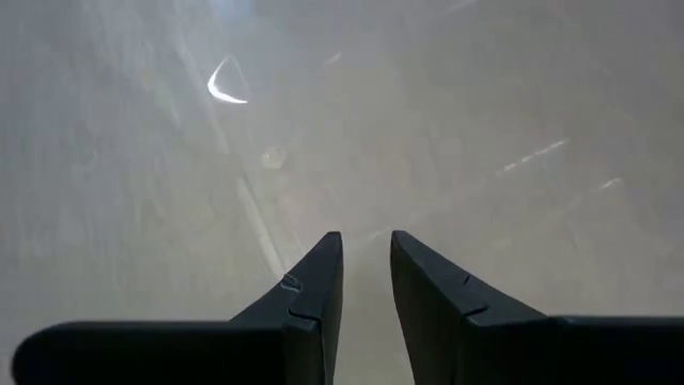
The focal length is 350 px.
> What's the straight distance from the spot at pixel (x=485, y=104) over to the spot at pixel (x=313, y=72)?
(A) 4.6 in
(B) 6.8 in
(A)
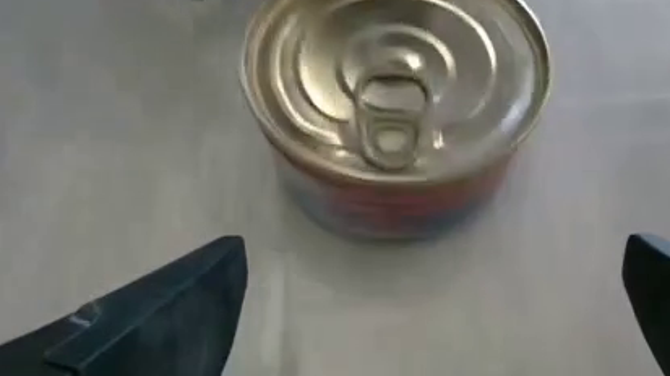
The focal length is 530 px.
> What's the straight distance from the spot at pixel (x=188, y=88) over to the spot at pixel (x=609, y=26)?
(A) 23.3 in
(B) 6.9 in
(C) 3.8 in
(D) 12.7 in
(B)
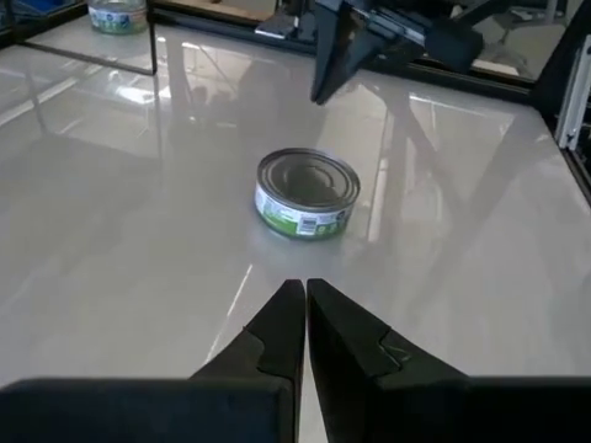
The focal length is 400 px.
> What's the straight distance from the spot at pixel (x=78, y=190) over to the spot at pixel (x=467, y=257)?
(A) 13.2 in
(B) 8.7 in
(A)
